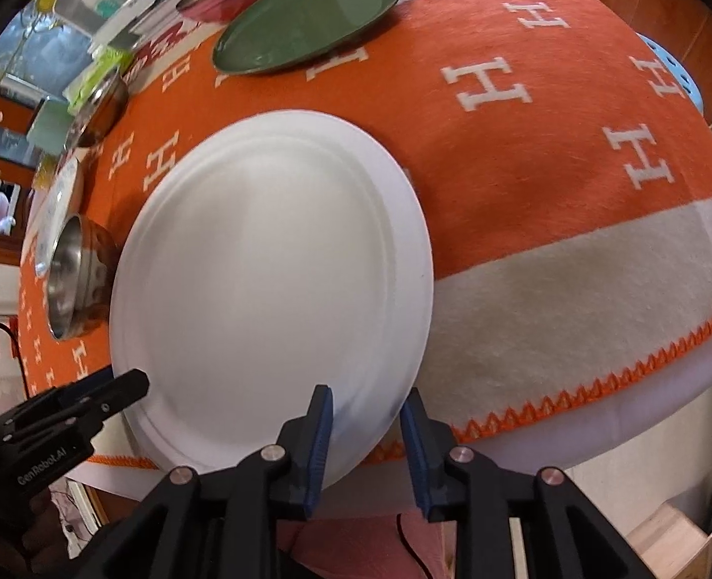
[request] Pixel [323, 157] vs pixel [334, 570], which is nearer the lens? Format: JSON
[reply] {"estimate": "pixel [323, 157]"}
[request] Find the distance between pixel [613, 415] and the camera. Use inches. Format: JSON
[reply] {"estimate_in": 4.1}
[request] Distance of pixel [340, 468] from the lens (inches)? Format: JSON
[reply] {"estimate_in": 4.3}
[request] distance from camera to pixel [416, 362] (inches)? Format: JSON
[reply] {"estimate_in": 4.3}
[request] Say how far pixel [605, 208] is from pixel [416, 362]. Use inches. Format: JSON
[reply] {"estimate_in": 5.1}
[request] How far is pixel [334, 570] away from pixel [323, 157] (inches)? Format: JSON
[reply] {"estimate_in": 13.4}
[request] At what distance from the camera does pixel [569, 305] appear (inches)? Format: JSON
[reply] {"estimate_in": 4.7}
